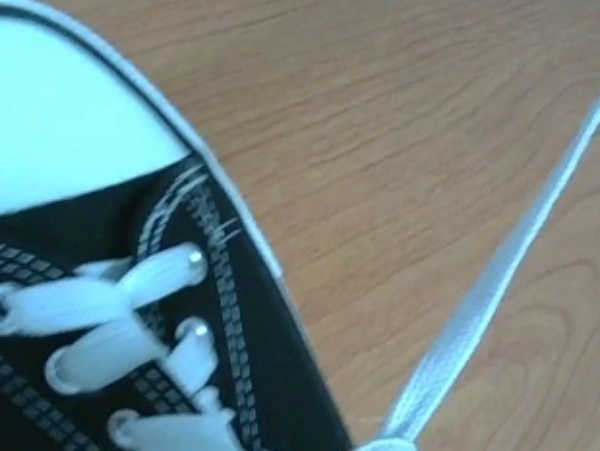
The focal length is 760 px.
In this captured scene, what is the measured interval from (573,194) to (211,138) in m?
0.14

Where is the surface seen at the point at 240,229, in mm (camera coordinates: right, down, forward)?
(-14, 1, 186)

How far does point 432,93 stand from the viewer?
0.896 feet

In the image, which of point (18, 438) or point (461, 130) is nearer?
point (18, 438)

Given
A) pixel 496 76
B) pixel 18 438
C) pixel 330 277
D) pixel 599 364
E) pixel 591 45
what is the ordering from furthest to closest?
pixel 591 45, pixel 496 76, pixel 599 364, pixel 330 277, pixel 18 438

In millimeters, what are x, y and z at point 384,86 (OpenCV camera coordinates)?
(29, -47, 263)

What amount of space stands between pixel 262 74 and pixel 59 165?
0.10m

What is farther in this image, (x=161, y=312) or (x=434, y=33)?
(x=434, y=33)

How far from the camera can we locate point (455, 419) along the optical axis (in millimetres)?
230

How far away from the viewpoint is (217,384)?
0.17 metres

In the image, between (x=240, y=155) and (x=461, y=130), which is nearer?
(x=240, y=155)

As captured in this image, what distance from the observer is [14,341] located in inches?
5.70

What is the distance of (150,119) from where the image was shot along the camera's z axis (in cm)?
17.9

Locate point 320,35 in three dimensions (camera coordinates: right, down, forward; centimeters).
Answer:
(0.7, -6.3, 25.8)

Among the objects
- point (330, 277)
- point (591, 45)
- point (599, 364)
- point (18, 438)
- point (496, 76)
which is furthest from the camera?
point (591, 45)

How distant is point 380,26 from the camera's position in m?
0.27

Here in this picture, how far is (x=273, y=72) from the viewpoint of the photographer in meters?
0.24

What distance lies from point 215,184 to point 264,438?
0.203 ft

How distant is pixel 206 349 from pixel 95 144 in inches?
1.98

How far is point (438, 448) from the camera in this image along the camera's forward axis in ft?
0.73

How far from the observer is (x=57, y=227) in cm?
15.4

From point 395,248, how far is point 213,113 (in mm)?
70

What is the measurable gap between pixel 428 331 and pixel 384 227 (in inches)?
1.42
